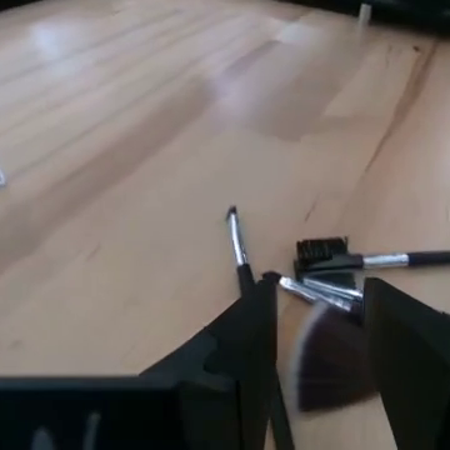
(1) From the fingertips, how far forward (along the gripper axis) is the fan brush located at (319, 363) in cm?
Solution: 2.2 cm in the pointing direction.
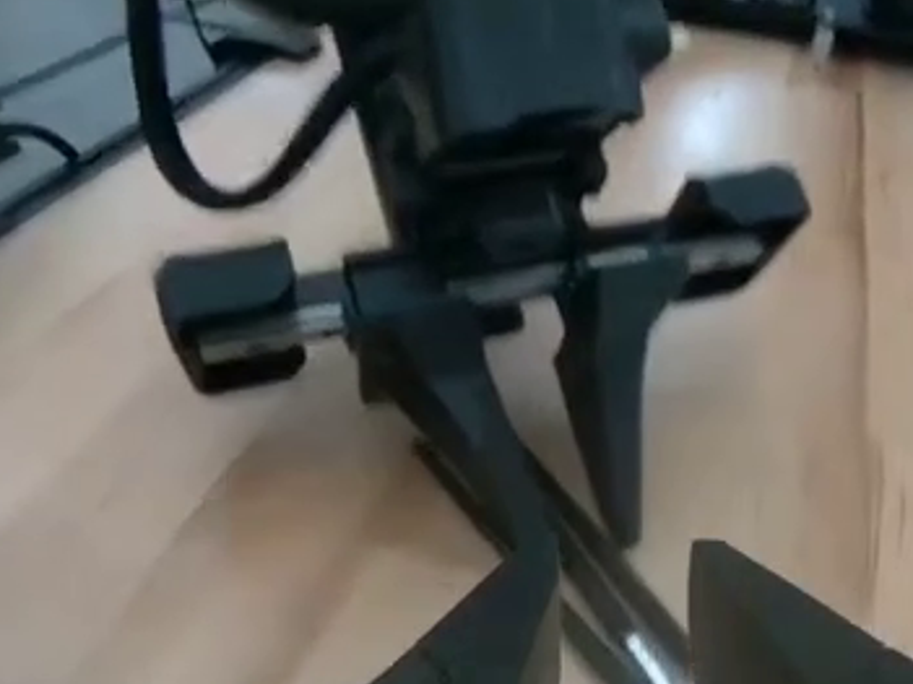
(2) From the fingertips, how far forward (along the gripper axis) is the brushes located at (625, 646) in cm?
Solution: 8.2 cm in the pointing direction.
